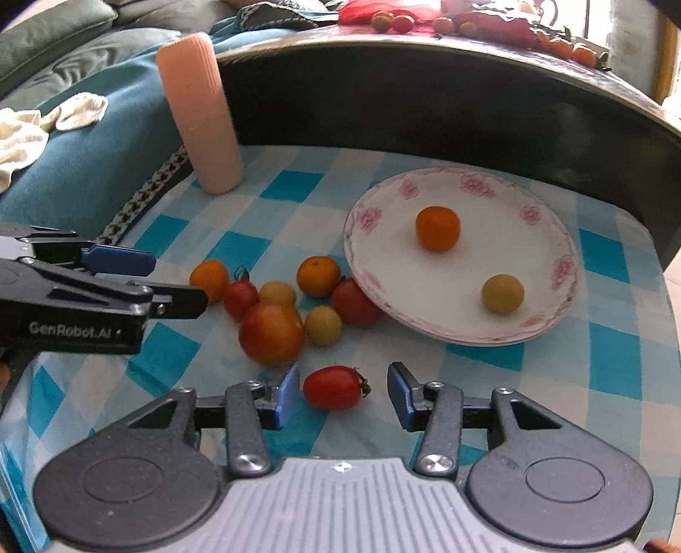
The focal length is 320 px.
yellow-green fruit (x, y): (502, 293)
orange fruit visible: yes
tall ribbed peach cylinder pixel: (199, 114)
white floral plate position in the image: (383, 264)
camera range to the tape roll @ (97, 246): tape roll not found
